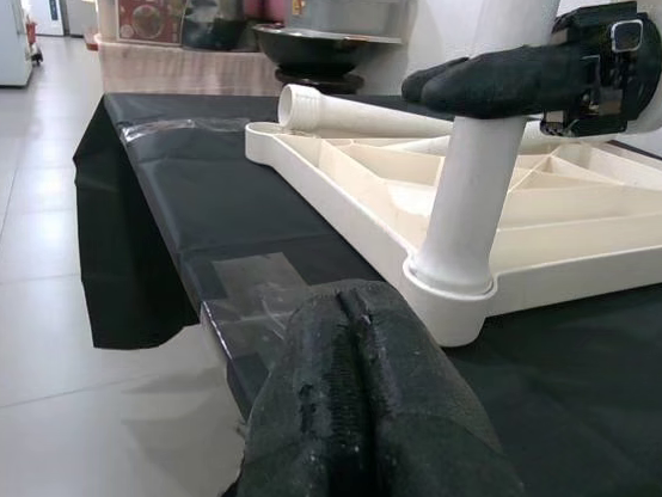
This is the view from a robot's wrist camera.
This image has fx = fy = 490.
**Question:** Identify whichever of pixel (86, 204) and pixel (600, 42) lies farther from the camera.
A: pixel (86, 204)
B: pixel (600, 42)
**Answer:** A

**Question:** Depth to pixel (212, 74), please.
A: 1468 mm
B: 3090 mm
**Answer:** A

**Question:** Determine the distance from pixel (212, 74) to pixel (86, 204).
A: 1623 mm
B: 762 mm
**Answer:** B

**Question:** Report the depth value at pixel (270, 136).
A: 526 mm
B: 919 mm
C: 301 mm
**Answer:** A

**Question:** How much farther off is pixel (633, 198) than pixel (478, 197)?
A: 225 mm
B: 112 mm
**Answer:** A

**Question:** Tell me the distance from the camera to pixel (509, 356).
A: 198 mm
B: 136 mm
C: 287 mm
D: 94 mm
**Answer:** C

**Question:** Please compute the straight-line distance between pixel (270, 136) and pixel (478, 197).
A: 320 mm
B: 156 mm
**Answer:** A

**Question:** What's the 3D distance pixel (600, 42) to pixel (509, 356)?
A: 102 mm
B: 281 mm
C: 169 mm
**Answer:** C

